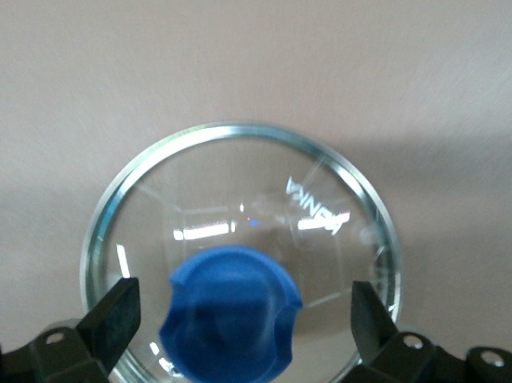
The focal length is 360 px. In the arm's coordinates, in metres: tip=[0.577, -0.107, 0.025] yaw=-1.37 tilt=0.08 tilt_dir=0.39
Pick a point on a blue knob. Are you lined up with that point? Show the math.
Blue knob: at (233, 314)
Going straight down, the gripper lands at: (246, 301)
Error right in the image ≈ -0.003 m
Error up in the image ≈ 0.002 m
Image right, in the arm's axes = (cos(yaw), sin(yaw)) = (cos(-1.37), sin(-1.37)) = (0.199, -0.980)
Image up, in the arm's axes = (-sin(yaw), cos(yaw)) = (0.980, 0.199)
Move = error right * image right + error up * image up = -0.003 * (0.199, -0.980) + 0.002 * (0.980, 0.199) = (0.001, 0.003) m
New position = tip + move = (0.577, -0.107) + (0.001, 0.003) = (0.578, -0.104) m
Distance to move = sqrt(0.001^2 + 0.003^2) = 0.003 m
Lined up (within 0.02 m)? 0.003 < 0.02, so yes
